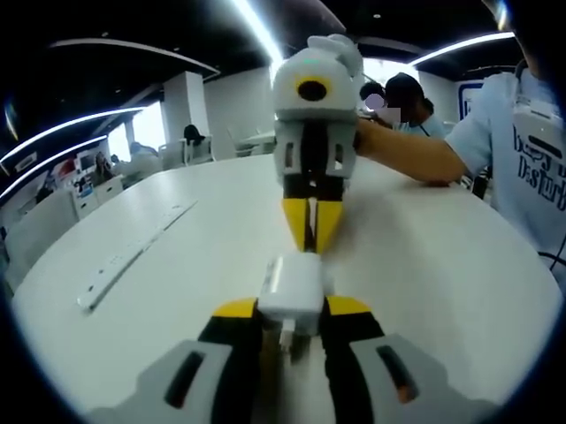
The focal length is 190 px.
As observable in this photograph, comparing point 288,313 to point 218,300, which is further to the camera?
point 218,300

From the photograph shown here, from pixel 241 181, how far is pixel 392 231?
1.116 feet

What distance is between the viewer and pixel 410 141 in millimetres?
251

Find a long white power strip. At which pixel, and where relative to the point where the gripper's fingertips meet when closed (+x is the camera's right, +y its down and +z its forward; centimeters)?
[133,252], offset (-21.3, 0.7, 6.6)

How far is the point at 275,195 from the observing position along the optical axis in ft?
1.044

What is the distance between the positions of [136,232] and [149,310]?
198 mm

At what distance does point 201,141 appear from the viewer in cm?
233.5

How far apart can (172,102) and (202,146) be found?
2202mm

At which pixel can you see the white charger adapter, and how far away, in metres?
[290,284], 0.094 metres

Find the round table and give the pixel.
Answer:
[460,265]

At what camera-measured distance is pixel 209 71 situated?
3291 millimetres

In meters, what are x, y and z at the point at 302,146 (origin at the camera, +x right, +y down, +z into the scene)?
(0.013, -0.061, 0.168)

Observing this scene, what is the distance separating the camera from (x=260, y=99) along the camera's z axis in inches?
150.95

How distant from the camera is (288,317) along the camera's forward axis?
0.084m

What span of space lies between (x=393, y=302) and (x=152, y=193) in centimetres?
61.3

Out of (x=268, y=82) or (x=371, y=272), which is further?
(x=268, y=82)

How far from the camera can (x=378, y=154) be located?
0.875ft

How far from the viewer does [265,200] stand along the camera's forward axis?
0.301 metres

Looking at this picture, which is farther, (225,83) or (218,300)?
(225,83)

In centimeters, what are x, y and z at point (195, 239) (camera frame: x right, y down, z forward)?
(-11.8, 3.7, 21.5)
